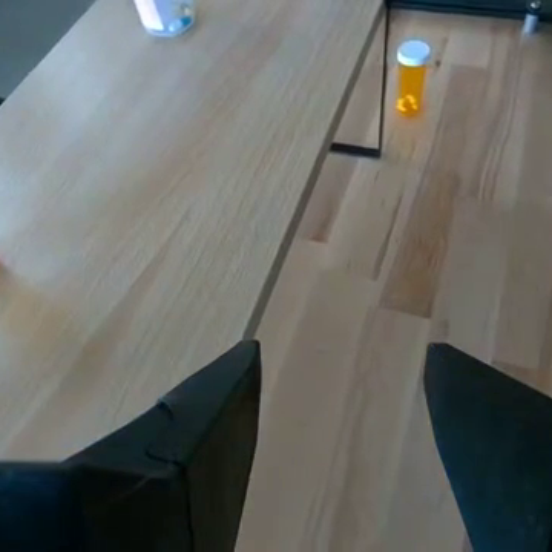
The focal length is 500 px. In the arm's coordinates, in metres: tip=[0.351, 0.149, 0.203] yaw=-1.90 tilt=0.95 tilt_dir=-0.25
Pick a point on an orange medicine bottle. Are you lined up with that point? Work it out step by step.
Orange medicine bottle: at (414, 48)
Going straight down, the gripper lands at: (367, 522)
Gap right in the image: about 0.065 m
Gap up in the image: about 0.351 m
Image right, in the arm's axes = (cos(yaw), sin(yaw)) = (cos(-1.90), sin(-1.90)) = (-0.323, -0.946)
Image up, in the arm's axes = (-sin(yaw), cos(yaw)) = (0.946, -0.323)
Move = gap right * image right + gap up * image up = 0.065 * (-0.323, -0.946) + 0.351 * (0.946, -0.323) = (0.311, -0.175) m
Goal = tip + move = (0.351, 0.149) + (0.311, -0.175) = (0.662, -0.026) m
Length of the move = sqrt(0.311^2 + (-0.175)^2) = 0.357 m
Lined up (within 0.02 m)? 0.357 >= 0.02, so no
